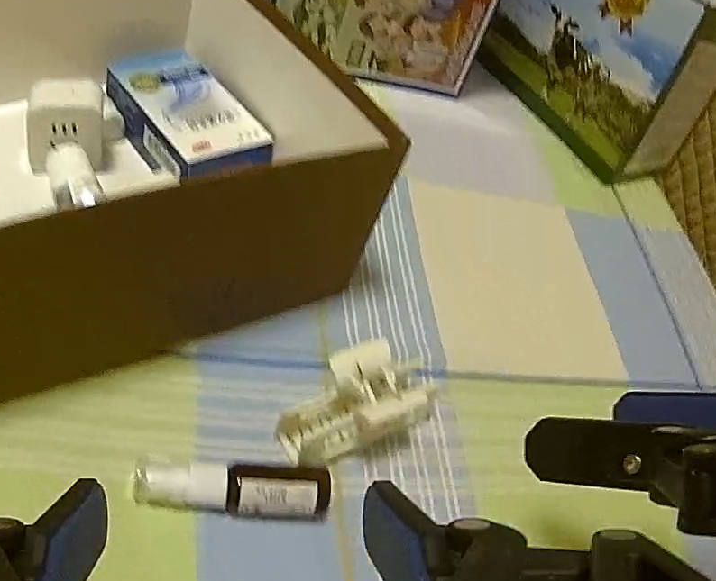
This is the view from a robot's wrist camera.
(1) The spot at 477,382 is how far from the camera?
Solution: 15.9 in
(2) does the spot at 530,171 sit closer to the lens than the spot at 186,211 does
Solution: No
(3) Between the spot at 530,171 and the spot at 479,108, what's the distance?
Solution: 3.5 in
